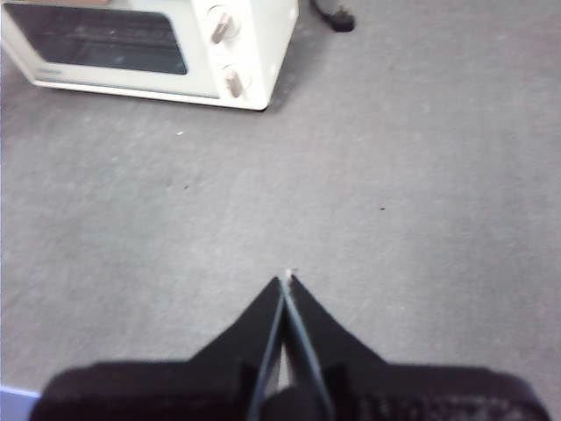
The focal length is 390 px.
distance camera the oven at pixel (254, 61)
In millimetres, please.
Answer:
463 mm, roughly.
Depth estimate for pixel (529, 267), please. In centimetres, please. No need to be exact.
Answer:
It's about 42 cm away.
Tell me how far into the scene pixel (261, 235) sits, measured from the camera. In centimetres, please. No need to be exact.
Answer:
Close to 46 cm.
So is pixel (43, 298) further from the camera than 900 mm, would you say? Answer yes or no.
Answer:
no
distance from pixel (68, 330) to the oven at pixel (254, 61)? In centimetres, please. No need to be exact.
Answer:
36 cm
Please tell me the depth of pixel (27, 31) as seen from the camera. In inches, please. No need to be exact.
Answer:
Around 20 in.
